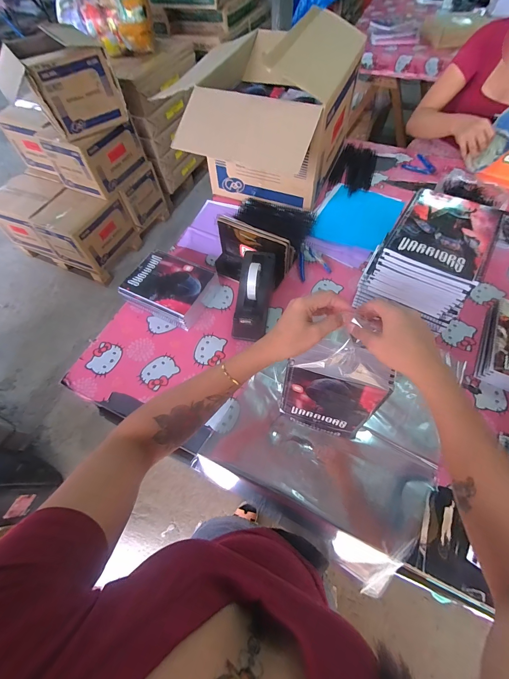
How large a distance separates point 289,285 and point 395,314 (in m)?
0.433

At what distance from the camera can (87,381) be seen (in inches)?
27.03

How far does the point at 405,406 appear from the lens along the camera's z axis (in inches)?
24.16

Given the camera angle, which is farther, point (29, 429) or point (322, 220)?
point (29, 429)

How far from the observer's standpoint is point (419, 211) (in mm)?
568

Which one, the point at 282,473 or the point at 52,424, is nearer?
the point at 282,473

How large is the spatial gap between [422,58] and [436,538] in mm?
2229

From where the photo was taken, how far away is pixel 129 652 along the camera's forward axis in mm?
183

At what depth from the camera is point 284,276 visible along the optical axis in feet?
2.642

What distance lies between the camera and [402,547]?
1.648 ft

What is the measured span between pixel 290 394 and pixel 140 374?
365 millimetres

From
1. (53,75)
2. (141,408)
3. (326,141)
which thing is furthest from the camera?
(53,75)

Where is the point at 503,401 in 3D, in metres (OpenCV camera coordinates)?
(0.523, 0.130, 0.619)

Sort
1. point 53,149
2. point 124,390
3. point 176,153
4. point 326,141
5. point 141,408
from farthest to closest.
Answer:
point 176,153 > point 53,149 > point 326,141 > point 124,390 > point 141,408

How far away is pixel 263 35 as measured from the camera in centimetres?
96.7

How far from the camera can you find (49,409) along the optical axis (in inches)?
66.57

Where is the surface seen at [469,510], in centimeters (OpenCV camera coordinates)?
(22.3, 17.7, 30.6)

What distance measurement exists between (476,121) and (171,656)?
1.293 meters

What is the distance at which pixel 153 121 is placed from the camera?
2024 mm

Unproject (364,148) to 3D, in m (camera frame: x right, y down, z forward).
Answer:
(0.410, -0.709, 1.096)

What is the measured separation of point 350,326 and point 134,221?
83.93 inches

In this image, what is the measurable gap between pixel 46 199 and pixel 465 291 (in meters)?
2.324
